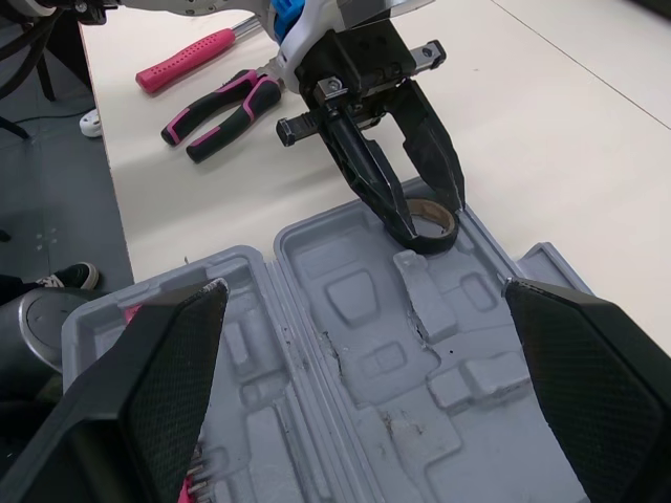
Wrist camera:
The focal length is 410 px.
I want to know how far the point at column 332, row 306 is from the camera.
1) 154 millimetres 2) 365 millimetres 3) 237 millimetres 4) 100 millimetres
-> 3
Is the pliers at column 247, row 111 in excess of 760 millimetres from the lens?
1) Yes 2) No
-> 2
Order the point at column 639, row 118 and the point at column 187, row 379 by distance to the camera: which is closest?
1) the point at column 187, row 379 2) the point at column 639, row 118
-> 1
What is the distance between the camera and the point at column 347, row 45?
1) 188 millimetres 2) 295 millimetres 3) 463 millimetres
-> 1
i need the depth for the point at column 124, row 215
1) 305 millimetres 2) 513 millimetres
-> 1
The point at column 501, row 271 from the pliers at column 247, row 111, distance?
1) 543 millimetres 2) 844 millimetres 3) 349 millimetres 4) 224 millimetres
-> 4
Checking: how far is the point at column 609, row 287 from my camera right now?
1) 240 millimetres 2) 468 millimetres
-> 1
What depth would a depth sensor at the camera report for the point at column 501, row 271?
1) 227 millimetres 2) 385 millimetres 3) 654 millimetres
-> 1
